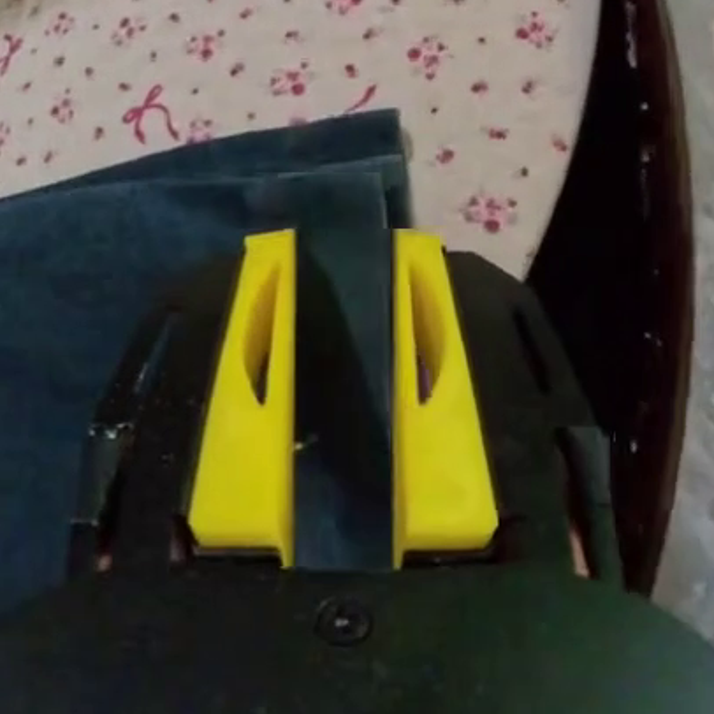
Tell me if the surface at (370, 122) is nearer to the camera than 10 centimetres. True or false? -> false
What distance is the surface at (526, 113) from the camera at? A rough figure will do. Spell it out. -> nineteen centimetres
Report the point-to-point distance between the surface at (533, 257) and the surface at (41, 4). A rough figure will do. Spell it out. -> thirty-two centimetres
Less than 40 centimetres between the lens and the surface at (533, 257)? True or false? -> true
What's the z-distance of the surface at (41, 4) from the camera? A rough figure will do. Spell it out. -> twenty-one centimetres
Report the depth value at the surface at (674, 305). A rough figure will do. Spell it out. -> seventeen centimetres
